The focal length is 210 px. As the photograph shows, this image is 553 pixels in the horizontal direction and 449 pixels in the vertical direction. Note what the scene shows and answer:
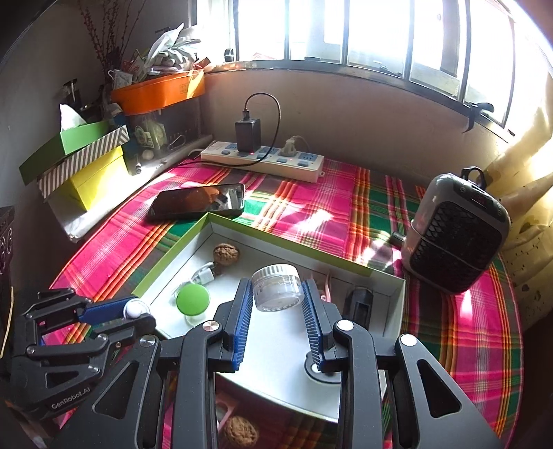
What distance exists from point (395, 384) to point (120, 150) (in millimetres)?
560

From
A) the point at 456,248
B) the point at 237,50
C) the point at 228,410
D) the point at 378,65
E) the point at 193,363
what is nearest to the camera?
the point at 193,363

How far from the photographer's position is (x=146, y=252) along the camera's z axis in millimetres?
255

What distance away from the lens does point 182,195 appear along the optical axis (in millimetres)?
328

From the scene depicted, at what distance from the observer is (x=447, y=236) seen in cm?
16.8

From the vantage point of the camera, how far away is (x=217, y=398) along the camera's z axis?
125 millimetres

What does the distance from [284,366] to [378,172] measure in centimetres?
45.2

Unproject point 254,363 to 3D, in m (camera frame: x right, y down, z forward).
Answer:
(-0.019, 0.119, 0.163)

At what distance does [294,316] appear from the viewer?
0.20m

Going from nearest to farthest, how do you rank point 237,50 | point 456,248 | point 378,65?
point 456,248 < point 378,65 < point 237,50

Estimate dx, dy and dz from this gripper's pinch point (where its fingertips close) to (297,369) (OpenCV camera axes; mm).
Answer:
(18, 86, 30)

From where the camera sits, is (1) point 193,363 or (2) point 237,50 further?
(2) point 237,50

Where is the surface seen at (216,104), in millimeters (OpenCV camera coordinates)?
(-168, -364, 518)

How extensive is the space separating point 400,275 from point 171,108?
1.932 feet

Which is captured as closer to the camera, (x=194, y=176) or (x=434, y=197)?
(x=434, y=197)

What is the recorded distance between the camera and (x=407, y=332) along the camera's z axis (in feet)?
0.58

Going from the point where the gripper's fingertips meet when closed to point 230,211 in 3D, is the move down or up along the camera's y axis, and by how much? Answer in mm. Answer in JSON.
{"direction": "up", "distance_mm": 65}

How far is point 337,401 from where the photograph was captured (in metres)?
0.13

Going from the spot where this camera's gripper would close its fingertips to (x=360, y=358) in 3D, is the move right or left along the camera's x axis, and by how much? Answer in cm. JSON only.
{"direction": "right", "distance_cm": 2.8}

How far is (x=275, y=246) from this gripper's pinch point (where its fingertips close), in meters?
0.11

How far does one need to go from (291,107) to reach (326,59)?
0.15m

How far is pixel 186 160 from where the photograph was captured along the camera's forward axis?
45.9cm

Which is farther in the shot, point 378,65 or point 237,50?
point 237,50

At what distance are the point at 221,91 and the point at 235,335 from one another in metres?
0.61

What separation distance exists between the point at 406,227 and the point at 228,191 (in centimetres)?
29.5

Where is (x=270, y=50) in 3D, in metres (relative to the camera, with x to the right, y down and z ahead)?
(-0.012, -0.464, 0.398)

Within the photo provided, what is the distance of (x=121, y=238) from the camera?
273mm
